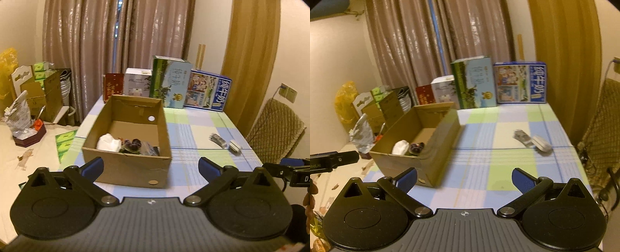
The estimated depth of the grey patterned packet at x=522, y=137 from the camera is 499 mm.
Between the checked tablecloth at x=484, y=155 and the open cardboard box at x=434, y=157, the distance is 177 mm.
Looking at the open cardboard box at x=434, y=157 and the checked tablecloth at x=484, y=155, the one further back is the checked tablecloth.
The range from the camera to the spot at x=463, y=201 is 361 mm.
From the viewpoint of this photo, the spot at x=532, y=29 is 586 mm away.
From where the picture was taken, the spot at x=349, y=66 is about 1287 mm away.
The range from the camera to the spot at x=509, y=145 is 514 mm.
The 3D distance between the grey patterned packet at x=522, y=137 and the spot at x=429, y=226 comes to 504 mm.
